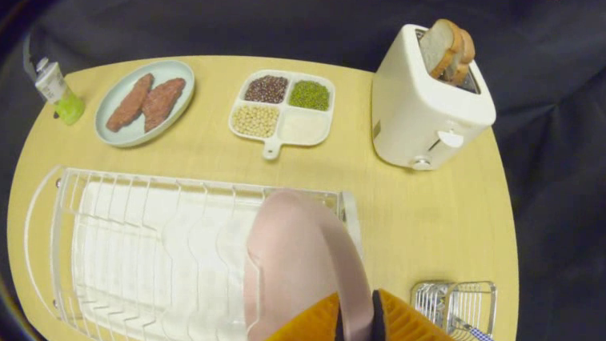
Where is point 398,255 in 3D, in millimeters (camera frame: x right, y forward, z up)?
(130, 325, -137)

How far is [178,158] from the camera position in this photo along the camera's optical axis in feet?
1.21

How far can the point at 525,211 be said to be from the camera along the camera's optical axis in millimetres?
621

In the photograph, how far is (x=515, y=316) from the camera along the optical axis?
26.9cm

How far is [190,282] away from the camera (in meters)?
0.28

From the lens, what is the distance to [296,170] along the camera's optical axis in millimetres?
378

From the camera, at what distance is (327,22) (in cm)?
47.0

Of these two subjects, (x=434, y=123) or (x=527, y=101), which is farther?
(x=527, y=101)

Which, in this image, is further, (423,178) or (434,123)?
(423,178)

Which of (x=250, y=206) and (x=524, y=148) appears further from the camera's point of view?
(x=524, y=148)

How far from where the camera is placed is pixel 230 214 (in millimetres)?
325

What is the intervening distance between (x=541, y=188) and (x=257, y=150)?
33.33 inches

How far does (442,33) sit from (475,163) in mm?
301

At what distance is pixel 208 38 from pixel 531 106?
0.95 m

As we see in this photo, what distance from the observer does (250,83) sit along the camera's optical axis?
0.45 meters

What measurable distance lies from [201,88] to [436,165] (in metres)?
0.45

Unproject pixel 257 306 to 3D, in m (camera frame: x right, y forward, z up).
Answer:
(-0.055, 0.225, -0.153)

